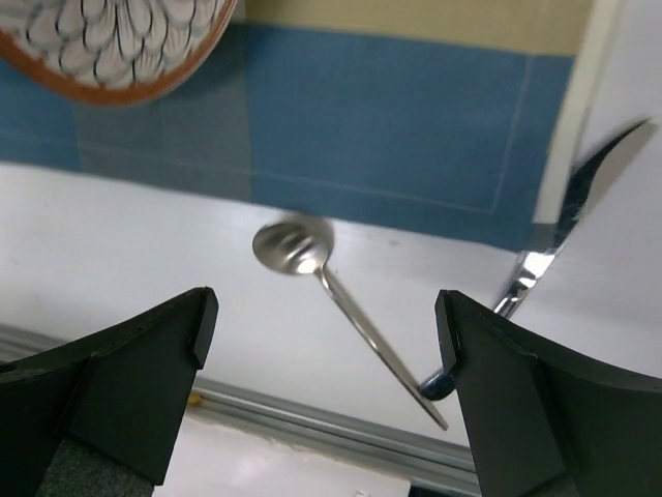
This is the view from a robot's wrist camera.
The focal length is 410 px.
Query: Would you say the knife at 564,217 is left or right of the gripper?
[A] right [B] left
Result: A
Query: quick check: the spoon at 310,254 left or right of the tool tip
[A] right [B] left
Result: B
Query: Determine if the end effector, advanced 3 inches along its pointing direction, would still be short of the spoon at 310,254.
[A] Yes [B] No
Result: A
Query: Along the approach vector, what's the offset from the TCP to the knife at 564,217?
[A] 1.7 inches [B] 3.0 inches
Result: B
